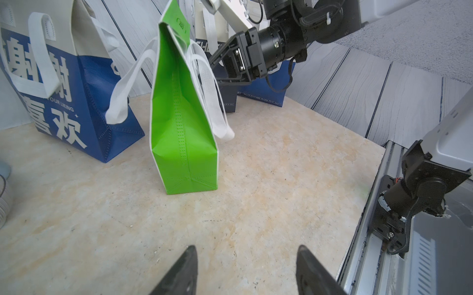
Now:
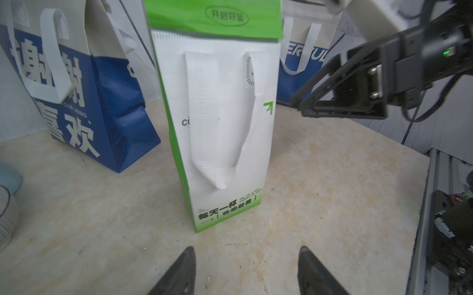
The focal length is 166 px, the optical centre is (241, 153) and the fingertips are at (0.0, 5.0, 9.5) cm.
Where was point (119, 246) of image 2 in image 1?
[108, 225]
